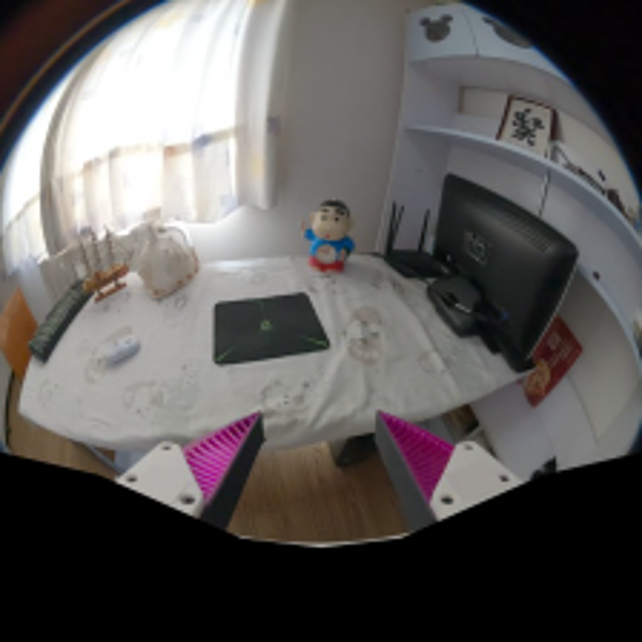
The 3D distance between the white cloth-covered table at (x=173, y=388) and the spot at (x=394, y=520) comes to 111.5 centimetres.
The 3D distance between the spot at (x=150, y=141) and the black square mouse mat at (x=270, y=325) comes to 86.7 centimetres.
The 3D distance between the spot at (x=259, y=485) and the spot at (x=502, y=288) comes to 119.6 centimetres.
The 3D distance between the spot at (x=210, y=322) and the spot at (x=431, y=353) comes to 53.6 centimetres.
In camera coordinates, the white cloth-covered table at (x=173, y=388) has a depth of 40.9 centimetres.
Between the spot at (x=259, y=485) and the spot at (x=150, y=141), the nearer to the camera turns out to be the spot at (x=150, y=141).
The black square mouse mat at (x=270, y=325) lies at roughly 57.5 centimetres from the camera.
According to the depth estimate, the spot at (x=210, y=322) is 55.8 centimetres from the camera.
